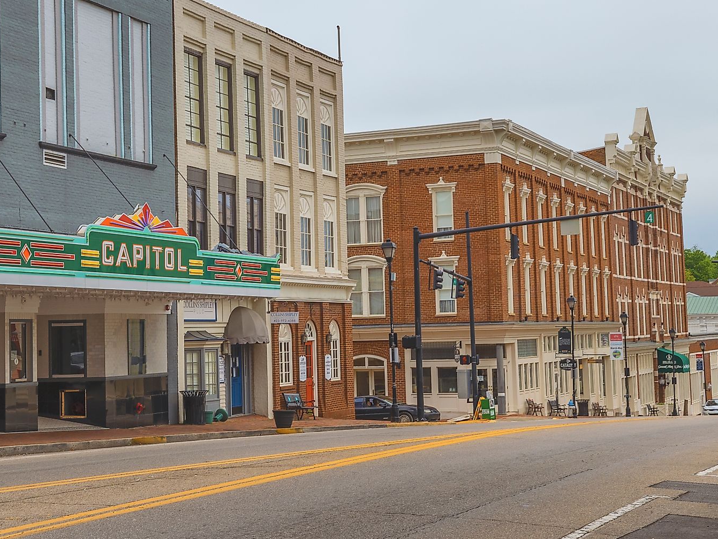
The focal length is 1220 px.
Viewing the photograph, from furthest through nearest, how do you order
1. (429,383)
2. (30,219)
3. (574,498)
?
(429,383), (30,219), (574,498)

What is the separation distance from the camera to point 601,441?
23.6m

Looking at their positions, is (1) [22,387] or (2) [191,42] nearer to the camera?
(1) [22,387]

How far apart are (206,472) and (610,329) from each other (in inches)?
2416

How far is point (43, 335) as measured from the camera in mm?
29120

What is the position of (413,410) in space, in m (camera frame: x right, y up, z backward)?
(1.91, -5.02, -44.30)

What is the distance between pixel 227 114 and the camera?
36.2 meters

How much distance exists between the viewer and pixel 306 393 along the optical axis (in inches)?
1561

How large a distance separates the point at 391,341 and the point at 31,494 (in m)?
28.7

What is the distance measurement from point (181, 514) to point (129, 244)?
14.2m

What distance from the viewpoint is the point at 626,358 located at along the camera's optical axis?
249ft

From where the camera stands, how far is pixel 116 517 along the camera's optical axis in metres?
11.6

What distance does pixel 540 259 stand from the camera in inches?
2472

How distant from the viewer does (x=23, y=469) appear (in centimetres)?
1704

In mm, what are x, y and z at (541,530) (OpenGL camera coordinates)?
(1679, -2418, -11733)

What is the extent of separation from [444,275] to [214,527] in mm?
47466

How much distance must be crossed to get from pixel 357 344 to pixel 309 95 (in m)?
19.0

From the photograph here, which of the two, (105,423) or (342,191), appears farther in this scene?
(342,191)

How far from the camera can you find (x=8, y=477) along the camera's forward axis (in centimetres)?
1570

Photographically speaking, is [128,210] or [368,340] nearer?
[128,210]

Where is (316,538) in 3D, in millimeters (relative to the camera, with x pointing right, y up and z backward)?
(-383, -2351, -10809)

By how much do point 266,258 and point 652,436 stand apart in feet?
35.2

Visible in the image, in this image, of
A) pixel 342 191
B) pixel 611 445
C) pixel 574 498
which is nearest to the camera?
pixel 574 498
